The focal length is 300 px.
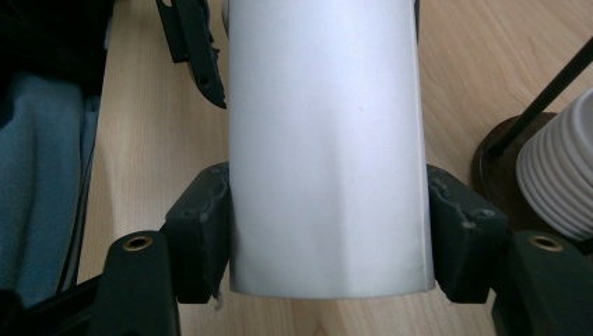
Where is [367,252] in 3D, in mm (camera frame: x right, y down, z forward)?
(16, 19, 69)

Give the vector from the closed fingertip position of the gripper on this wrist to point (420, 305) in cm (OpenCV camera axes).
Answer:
(5.6, 6.3, 4.5)

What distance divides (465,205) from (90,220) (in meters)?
0.20

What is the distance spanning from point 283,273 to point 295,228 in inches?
0.43

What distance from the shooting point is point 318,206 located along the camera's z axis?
0.231 feet

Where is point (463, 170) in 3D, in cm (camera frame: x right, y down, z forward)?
(10.8, 0.1, 19.4)

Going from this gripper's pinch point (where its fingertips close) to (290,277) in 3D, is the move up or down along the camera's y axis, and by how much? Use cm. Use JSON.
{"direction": "down", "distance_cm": 1.7}

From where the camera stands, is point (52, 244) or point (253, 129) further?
point (52, 244)

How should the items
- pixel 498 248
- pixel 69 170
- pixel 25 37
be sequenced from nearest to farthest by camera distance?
pixel 498 248 < pixel 69 170 < pixel 25 37

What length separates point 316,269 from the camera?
0.07m

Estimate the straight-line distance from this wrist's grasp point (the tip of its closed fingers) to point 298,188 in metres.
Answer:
0.04

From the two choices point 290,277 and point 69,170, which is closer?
point 290,277

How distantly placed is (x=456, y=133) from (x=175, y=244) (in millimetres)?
201

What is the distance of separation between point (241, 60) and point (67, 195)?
15.8 centimetres

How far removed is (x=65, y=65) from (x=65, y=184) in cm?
13.2

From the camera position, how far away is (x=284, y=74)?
74mm

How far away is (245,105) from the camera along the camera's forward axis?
0.08 m

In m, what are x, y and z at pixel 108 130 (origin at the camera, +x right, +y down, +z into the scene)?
(-0.136, -0.028, 0.220)

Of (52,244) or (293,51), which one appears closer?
(293,51)

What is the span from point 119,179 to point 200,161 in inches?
2.14

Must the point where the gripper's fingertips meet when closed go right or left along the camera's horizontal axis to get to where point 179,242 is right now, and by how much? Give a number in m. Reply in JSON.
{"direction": "left", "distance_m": 0.035}

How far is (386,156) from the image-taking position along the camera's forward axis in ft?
0.24

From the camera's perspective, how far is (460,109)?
21.7 cm

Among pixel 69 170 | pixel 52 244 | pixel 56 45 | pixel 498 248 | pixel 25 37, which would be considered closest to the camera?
pixel 498 248

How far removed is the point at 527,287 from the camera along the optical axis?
5.3 cm

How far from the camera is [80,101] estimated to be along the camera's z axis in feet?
0.82

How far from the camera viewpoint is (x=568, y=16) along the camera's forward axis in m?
0.26
